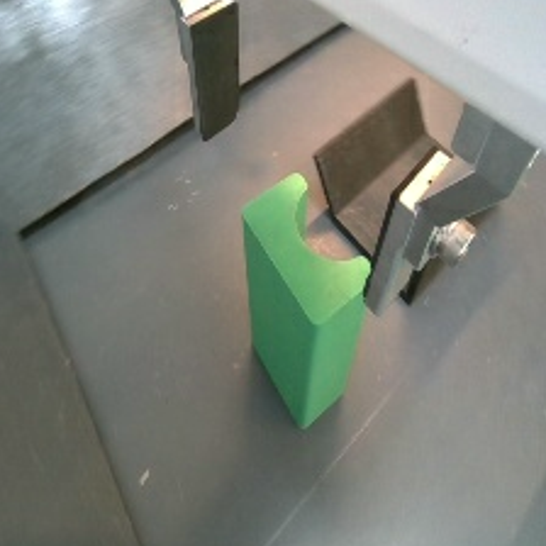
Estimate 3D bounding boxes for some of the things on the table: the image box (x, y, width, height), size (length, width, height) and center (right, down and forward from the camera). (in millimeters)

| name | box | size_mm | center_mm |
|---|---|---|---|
| green plastic block | [244, 173, 126, 256] | [61, 36, 101] | [14, 20, 215] |

